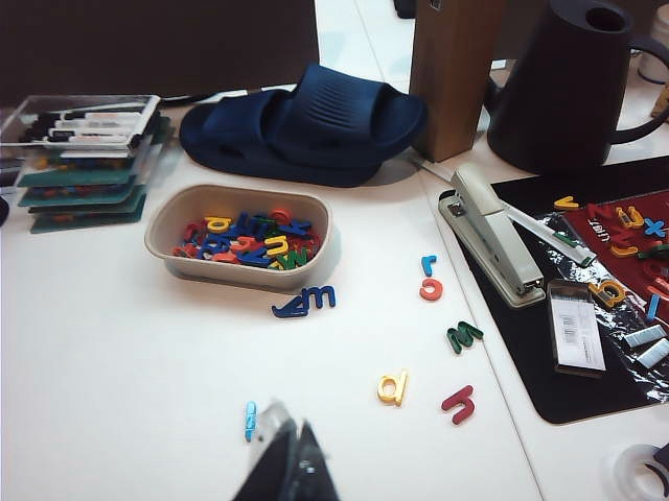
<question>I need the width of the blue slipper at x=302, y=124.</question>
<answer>5 in.</answer>
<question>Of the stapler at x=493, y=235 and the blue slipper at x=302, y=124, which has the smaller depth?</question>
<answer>The stapler.</answer>
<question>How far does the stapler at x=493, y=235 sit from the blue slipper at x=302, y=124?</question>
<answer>10 in.</answer>
